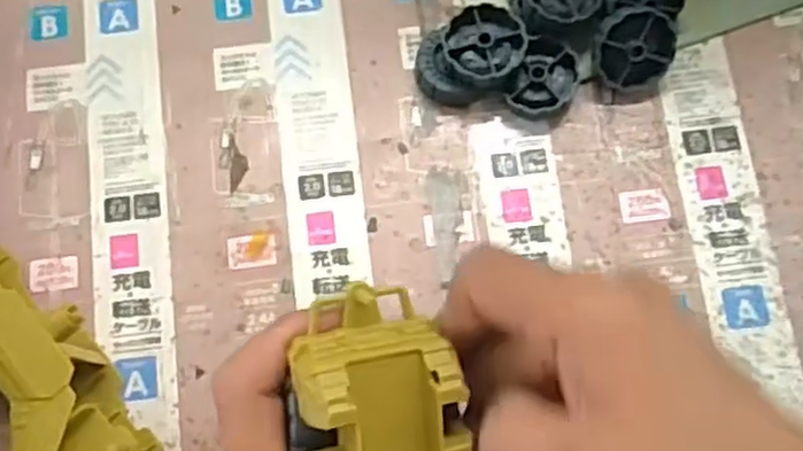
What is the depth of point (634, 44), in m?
0.382
